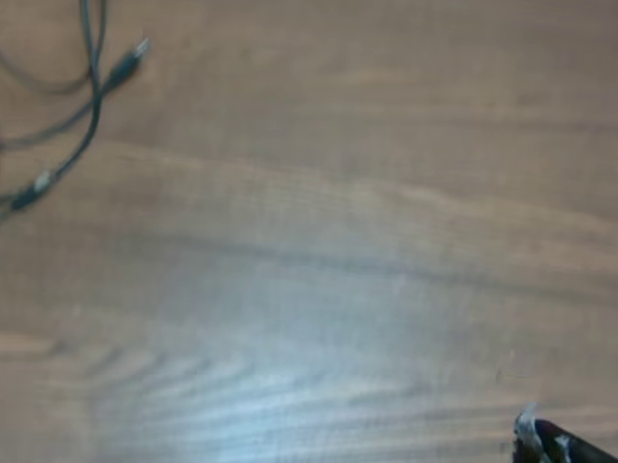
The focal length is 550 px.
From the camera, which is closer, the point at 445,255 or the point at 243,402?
the point at 243,402

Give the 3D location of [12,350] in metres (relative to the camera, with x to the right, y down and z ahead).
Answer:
(-0.197, 0.079, 0.345)

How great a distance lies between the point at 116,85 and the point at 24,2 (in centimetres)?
12.0

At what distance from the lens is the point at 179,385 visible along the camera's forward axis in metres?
0.362

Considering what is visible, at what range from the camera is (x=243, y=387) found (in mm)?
372

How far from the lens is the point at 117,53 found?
46.3cm

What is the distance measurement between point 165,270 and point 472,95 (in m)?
0.330

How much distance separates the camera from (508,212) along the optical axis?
1.593 ft

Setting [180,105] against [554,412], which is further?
[180,105]

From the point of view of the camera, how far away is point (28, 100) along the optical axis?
1.393ft

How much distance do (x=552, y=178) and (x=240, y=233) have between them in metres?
0.286

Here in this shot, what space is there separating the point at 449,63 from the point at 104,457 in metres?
0.451

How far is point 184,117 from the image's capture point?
451 millimetres

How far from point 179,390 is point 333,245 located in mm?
160

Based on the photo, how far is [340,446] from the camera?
37.1cm

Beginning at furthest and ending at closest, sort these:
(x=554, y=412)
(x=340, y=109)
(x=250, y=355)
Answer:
(x=340, y=109), (x=554, y=412), (x=250, y=355)

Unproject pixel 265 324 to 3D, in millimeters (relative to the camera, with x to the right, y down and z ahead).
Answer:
(-32, 67, 394)

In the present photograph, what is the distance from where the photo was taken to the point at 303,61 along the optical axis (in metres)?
0.505

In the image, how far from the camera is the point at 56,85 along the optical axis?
43.7cm

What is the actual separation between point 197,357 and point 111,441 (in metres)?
0.078

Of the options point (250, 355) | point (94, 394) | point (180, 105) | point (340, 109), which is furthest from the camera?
point (340, 109)

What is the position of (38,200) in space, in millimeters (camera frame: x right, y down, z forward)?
(-202, -23, 392)

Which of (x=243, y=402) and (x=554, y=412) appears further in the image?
(x=554, y=412)
